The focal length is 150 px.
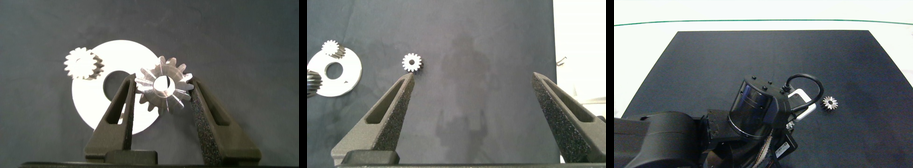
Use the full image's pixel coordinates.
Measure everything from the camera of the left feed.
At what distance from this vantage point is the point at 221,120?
0.084m

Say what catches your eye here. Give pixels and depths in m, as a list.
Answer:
- plate (94, 105): 0.218 m

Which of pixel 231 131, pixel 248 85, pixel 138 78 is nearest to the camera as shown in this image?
pixel 231 131

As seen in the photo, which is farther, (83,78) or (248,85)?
(248,85)

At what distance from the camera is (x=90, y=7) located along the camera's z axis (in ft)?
0.777

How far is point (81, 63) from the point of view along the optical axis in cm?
19.3

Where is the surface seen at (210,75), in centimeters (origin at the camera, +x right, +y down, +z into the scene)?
(9.2, -1.3, 22.8)

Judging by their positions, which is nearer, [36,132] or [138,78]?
[138,78]

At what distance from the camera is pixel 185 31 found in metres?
0.232

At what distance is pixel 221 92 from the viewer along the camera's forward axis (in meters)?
0.227

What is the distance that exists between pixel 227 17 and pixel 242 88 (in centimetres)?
11.2

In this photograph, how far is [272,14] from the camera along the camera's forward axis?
0.756ft

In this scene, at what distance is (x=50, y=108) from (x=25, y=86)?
53mm

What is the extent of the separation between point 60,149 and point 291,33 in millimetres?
392

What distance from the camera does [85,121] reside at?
0.702 feet

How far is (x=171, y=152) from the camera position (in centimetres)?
22.6

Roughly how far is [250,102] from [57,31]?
31.6cm

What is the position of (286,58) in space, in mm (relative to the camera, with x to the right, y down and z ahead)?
(207, -39, 227)
